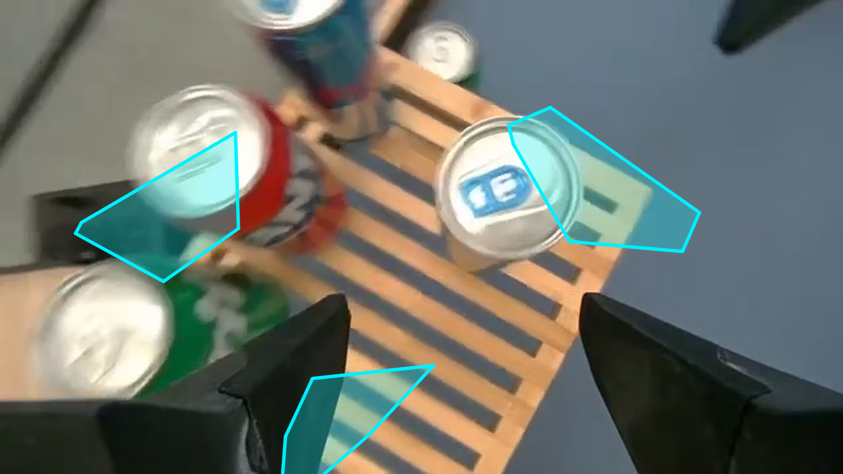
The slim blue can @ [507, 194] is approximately 4.6 cm in width.
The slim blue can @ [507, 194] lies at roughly 13.5 cm from the camera.
